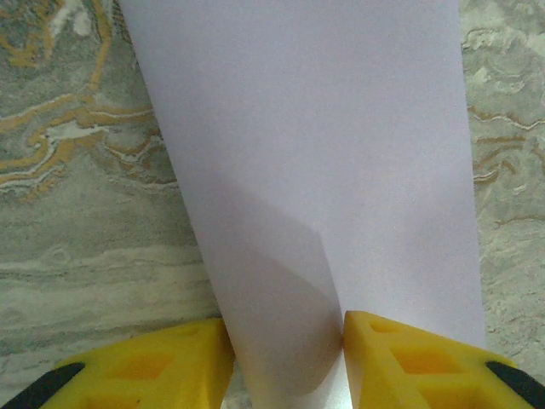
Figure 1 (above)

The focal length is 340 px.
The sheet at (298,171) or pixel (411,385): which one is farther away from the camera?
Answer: the sheet at (298,171)
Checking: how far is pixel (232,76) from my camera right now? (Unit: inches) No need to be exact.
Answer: 3 inches
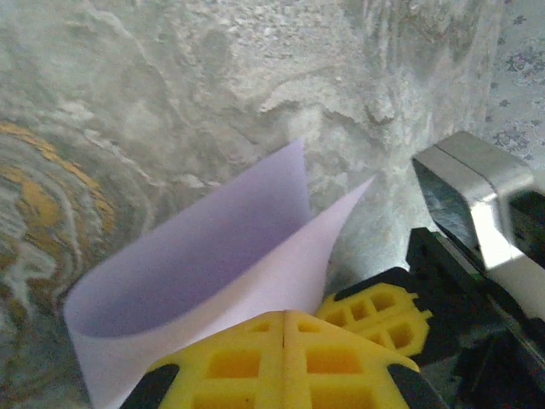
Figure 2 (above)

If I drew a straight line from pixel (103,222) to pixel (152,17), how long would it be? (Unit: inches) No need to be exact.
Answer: 2 inches
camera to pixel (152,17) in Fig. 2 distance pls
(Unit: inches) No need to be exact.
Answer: 3 inches
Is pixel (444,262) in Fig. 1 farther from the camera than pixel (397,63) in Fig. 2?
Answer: no
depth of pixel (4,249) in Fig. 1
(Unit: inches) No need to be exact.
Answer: 3 inches
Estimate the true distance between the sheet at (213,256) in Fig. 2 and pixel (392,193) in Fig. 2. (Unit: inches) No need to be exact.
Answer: 6 inches
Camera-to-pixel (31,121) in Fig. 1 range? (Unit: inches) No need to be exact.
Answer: 3 inches
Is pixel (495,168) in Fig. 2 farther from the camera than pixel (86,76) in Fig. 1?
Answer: yes
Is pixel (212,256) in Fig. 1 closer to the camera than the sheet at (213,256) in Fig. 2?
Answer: yes
